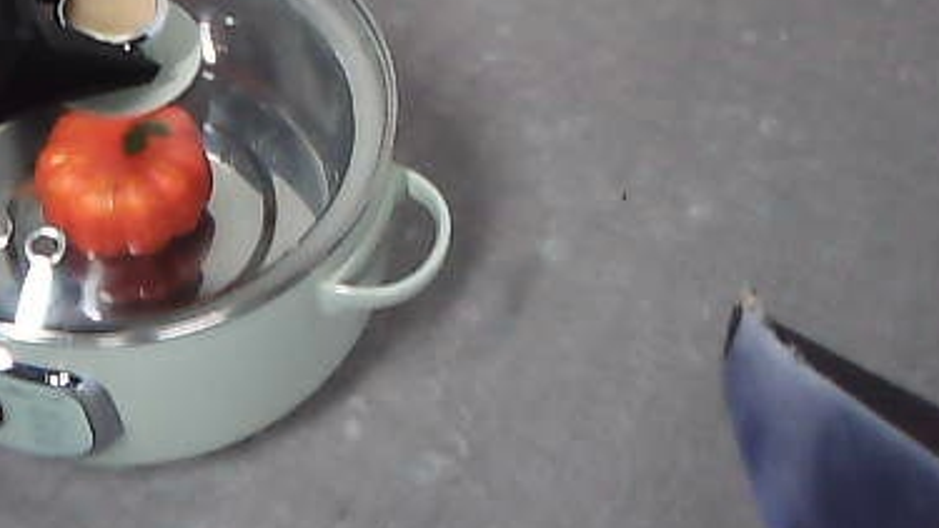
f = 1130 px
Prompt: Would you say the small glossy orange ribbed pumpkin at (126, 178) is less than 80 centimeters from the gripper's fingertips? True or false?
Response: true

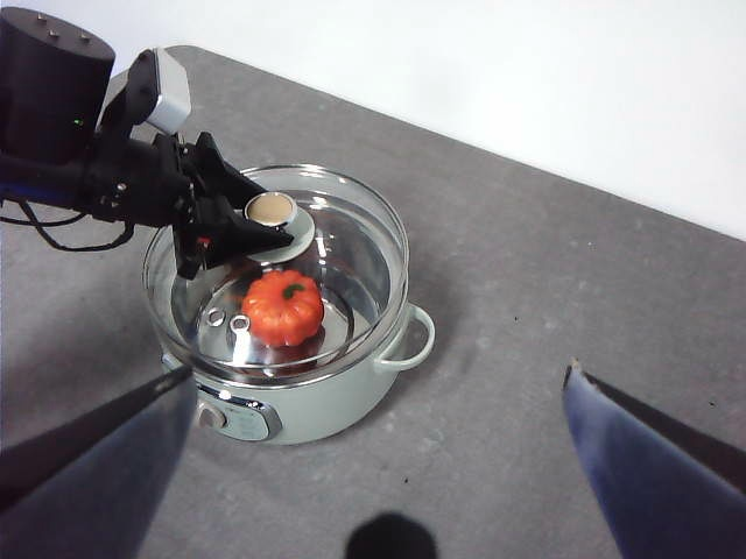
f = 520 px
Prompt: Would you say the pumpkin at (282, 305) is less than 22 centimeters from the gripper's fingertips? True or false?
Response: false

